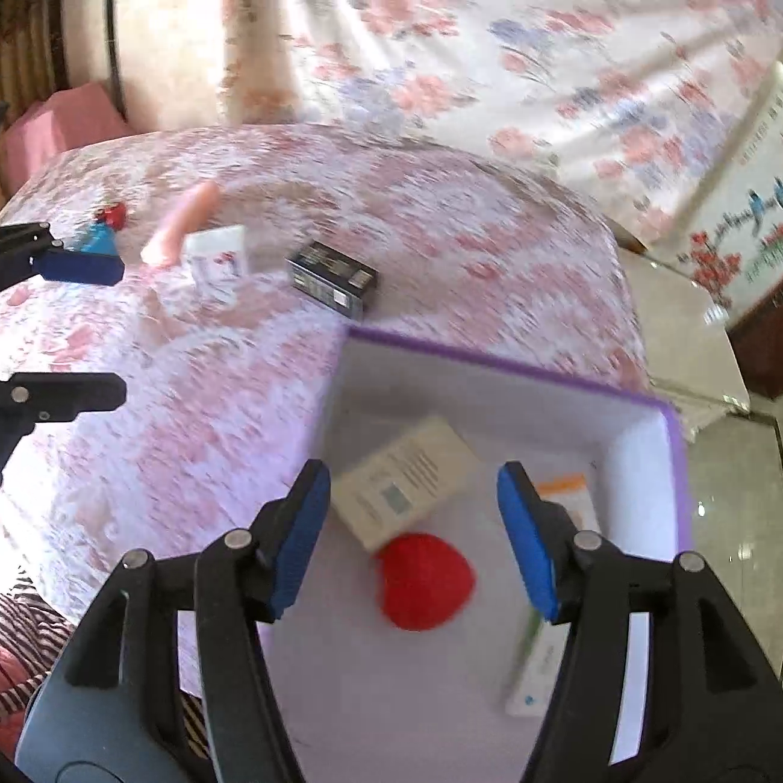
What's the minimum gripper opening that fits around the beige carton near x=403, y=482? Maybe 5.3 centimeters.
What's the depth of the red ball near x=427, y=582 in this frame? Somewhere near 20.3 centimeters.
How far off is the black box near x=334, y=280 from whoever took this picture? About 31.6 centimeters from the camera.
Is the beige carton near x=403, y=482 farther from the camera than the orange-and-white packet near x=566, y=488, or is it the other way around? The orange-and-white packet is further.
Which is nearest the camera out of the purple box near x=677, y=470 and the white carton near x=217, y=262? That's the purple box.
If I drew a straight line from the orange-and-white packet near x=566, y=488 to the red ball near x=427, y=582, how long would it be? About 13.1 centimeters.
